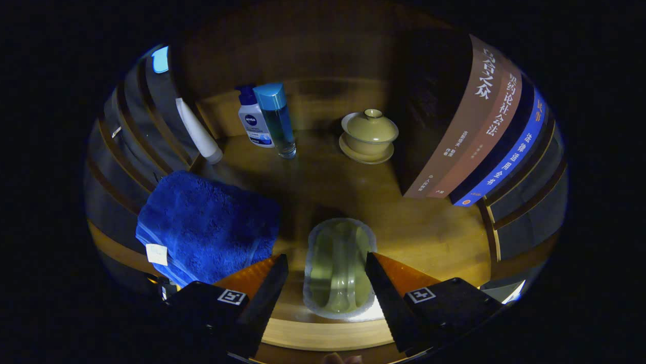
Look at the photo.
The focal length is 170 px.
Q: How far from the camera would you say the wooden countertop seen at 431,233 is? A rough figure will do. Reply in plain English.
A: 18cm from the camera.
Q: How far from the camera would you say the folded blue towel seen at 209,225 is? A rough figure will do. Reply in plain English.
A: 13cm from the camera.
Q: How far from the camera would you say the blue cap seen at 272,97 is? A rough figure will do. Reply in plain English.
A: 16cm from the camera.
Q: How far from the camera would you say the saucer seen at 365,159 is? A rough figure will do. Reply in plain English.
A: 24cm from the camera.
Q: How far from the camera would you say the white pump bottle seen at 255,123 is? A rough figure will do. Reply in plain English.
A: 23cm from the camera.
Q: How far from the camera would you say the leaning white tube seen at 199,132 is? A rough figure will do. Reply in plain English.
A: 21cm from the camera.
